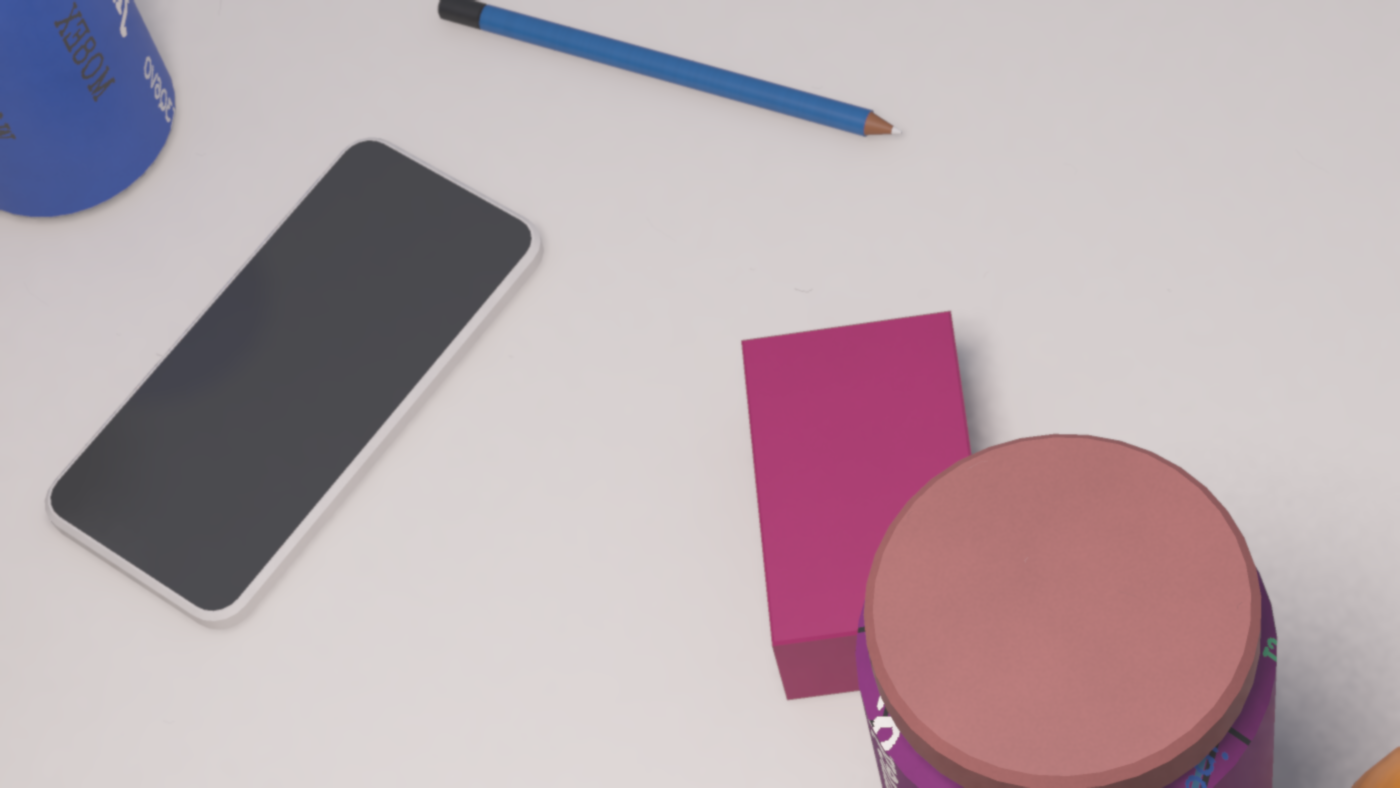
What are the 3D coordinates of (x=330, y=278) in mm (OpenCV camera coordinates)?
(-101, -31, 870)

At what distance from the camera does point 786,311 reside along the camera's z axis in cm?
85.5

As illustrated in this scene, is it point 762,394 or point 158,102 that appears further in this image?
point 158,102

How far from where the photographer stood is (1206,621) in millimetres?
624

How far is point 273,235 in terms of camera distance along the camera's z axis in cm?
88.0

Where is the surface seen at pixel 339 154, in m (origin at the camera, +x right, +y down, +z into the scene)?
(-0.101, -0.067, 0.892)

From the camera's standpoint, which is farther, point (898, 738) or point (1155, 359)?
point (1155, 359)

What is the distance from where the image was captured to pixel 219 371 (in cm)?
86.0

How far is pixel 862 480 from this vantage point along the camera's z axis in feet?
2.58

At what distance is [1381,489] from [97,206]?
362 mm

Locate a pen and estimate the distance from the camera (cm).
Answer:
(666, 67), 89.1 cm

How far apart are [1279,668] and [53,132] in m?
0.36

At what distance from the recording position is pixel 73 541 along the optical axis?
84.8 cm

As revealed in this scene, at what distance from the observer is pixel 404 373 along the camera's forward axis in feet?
2.79

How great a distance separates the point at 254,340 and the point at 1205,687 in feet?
1.10

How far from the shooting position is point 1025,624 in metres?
0.63

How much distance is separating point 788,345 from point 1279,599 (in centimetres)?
13.8

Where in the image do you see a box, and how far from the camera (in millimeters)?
(842,472), 790 millimeters

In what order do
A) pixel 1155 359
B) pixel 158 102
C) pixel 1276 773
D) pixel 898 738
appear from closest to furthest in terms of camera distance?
1. pixel 898 738
2. pixel 1276 773
3. pixel 1155 359
4. pixel 158 102
